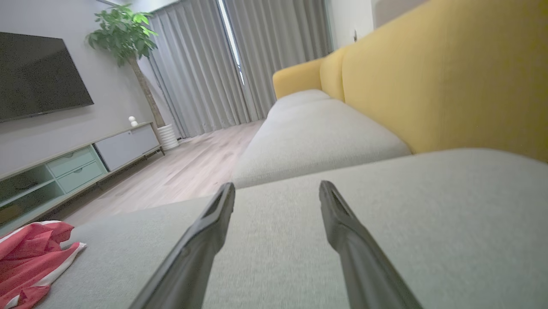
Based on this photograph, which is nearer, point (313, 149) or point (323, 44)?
point (313, 149)

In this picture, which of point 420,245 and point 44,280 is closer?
point 420,245

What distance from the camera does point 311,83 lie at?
101.76 inches

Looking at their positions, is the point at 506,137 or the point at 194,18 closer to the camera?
the point at 506,137

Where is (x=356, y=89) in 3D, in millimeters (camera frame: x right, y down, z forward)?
(445, -444, 1142)

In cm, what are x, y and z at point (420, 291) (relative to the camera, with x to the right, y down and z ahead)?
(12.9, 10.5, 18.1)

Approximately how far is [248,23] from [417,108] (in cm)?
340.7

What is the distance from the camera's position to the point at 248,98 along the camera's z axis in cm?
359.4

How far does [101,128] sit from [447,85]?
318.6 centimetres

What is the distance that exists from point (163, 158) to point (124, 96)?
40.97 inches

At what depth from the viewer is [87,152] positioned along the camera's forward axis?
6.371ft

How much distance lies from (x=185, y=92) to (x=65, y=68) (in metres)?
1.72

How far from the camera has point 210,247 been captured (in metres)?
0.07

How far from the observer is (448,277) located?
0.608 feet

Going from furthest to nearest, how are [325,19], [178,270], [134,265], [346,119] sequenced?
[325,19], [346,119], [134,265], [178,270]

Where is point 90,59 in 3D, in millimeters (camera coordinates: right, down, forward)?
(-2217, -1361, 2456)

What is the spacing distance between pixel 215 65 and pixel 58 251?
3.67 m

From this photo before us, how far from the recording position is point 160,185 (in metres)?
1.85

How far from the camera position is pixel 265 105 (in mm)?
3613

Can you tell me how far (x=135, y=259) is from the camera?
321 mm

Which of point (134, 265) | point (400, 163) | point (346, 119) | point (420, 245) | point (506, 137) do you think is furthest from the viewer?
point (346, 119)

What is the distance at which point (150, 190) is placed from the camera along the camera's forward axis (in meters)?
1.80

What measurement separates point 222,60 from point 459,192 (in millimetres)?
3772
